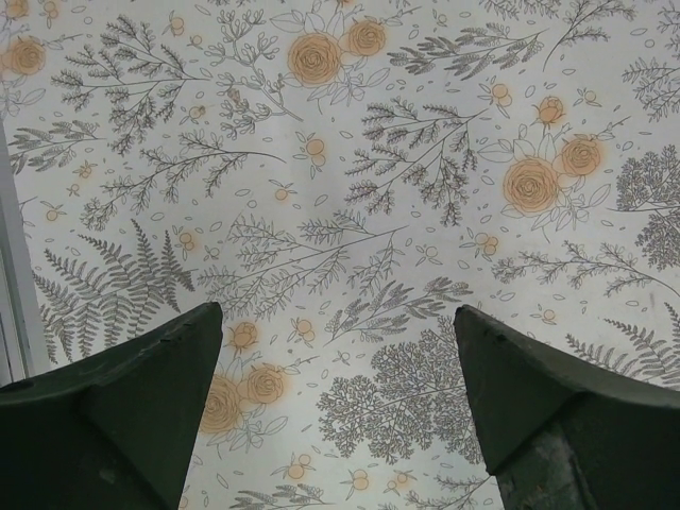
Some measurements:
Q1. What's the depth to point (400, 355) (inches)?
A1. 11.7

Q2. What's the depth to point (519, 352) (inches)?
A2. 3.8

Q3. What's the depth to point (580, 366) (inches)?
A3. 3.5

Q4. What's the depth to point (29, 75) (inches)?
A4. 12.4

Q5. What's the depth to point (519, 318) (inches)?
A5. 11.6

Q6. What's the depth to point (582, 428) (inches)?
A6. 2.8

